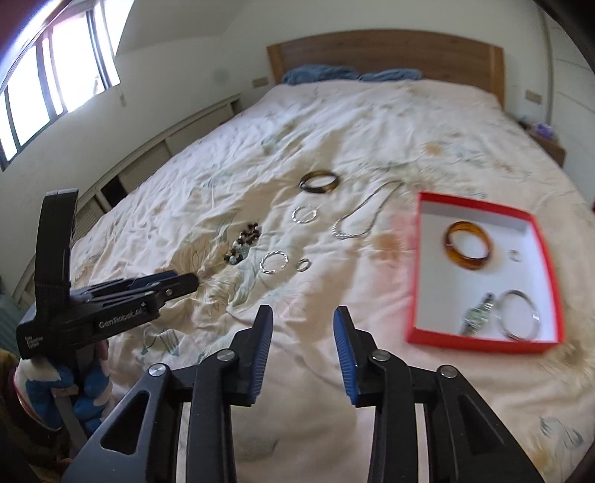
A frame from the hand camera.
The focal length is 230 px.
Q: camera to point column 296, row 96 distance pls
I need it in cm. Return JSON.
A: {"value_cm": 115.5}
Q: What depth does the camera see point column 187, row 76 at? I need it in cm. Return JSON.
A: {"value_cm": 121.9}
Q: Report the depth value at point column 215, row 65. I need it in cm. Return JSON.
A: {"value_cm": 140.2}
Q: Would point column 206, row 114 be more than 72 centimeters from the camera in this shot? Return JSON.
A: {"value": true}
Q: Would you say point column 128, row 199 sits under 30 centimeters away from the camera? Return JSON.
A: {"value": false}
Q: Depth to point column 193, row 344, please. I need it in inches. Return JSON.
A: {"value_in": 9.6}
